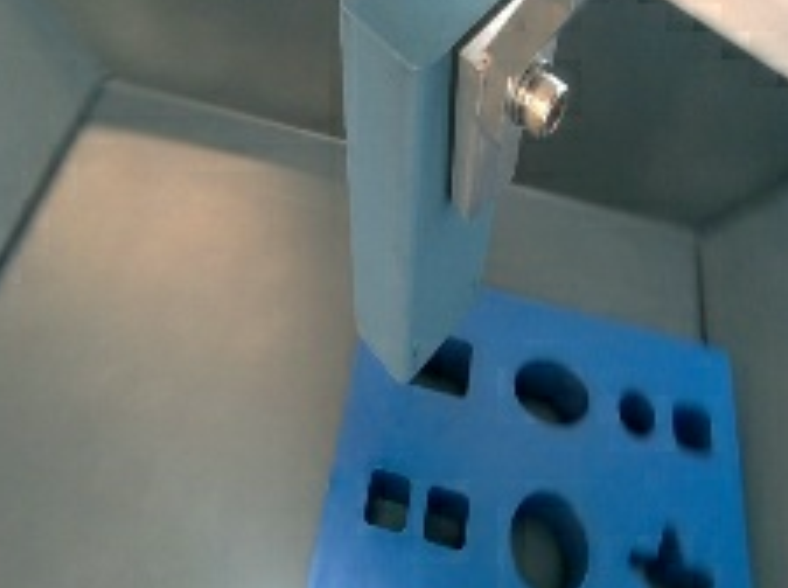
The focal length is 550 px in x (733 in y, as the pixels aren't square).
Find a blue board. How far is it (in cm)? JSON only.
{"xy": [551, 512], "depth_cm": 32.2}
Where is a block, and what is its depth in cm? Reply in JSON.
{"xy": [418, 260], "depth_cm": 14.9}
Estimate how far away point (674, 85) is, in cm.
37.6
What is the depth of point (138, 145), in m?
0.456
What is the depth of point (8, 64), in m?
0.421
